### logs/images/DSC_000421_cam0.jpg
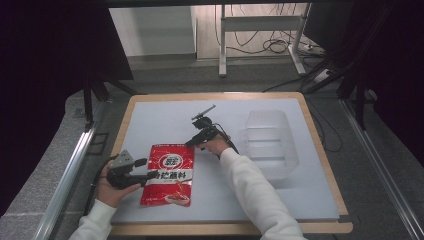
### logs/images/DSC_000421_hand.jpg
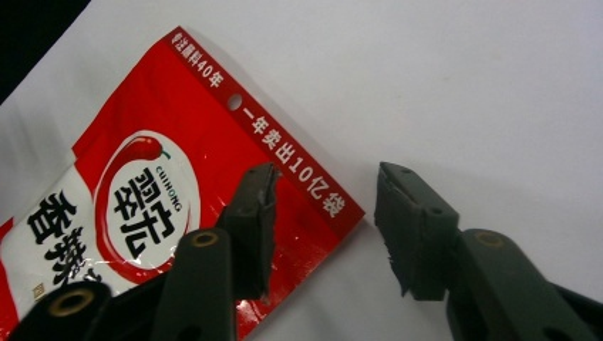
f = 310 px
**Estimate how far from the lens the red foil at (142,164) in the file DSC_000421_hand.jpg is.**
15.6 cm

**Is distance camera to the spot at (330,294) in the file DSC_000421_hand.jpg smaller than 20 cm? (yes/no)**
Yes

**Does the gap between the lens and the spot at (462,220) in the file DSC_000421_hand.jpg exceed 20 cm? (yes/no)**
No

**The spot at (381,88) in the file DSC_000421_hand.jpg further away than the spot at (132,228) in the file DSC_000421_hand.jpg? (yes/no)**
No

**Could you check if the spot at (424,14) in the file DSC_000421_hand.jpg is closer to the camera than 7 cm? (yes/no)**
No

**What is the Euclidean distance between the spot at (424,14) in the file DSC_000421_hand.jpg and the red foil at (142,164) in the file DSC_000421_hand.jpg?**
14.7 cm

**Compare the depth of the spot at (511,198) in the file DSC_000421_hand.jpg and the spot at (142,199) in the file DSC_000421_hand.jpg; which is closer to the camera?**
The spot at (511,198) in the file DSC_000421_hand.jpg

